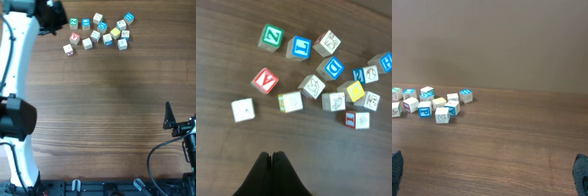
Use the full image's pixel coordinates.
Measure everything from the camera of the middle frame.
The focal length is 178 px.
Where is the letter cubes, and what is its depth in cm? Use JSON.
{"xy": [311, 86], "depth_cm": 29.3}
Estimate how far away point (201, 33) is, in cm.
27.8
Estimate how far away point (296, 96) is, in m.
0.289
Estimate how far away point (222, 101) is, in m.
0.289
